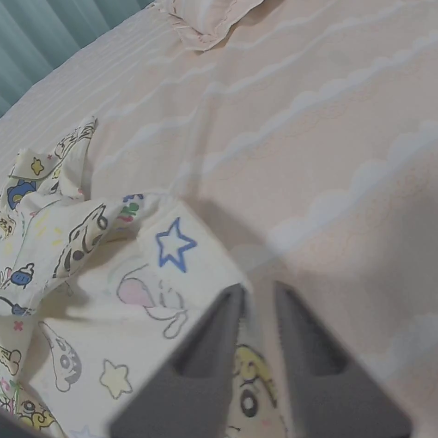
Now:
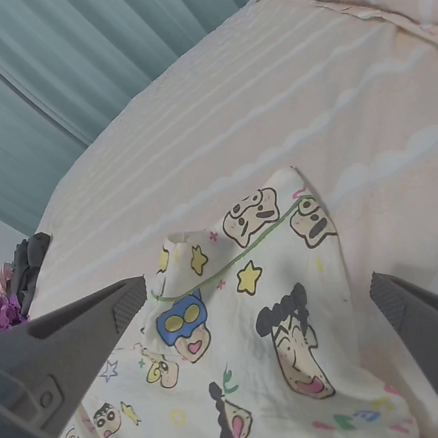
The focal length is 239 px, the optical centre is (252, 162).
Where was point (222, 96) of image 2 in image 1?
[86, 82]
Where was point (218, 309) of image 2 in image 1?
[41, 189]
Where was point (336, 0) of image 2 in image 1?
[175, 16]
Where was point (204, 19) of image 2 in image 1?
[108, 14]
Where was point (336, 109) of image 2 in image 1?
[126, 86]
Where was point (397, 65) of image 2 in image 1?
[166, 60]
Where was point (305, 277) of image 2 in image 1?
[74, 161]
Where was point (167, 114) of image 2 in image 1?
[52, 96]
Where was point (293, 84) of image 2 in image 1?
[120, 73]
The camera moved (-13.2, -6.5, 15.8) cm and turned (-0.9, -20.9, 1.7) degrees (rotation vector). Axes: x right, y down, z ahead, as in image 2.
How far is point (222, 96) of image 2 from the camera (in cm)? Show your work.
Same point in image 1: (86, 82)
Lens distortion: too large to triangulate
Depth ≈ 36.0 cm
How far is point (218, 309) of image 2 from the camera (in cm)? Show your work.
Same point in image 1: (41, 189)
Lens distortion: too large to triangulate
Depth ≈ 14.6 cm
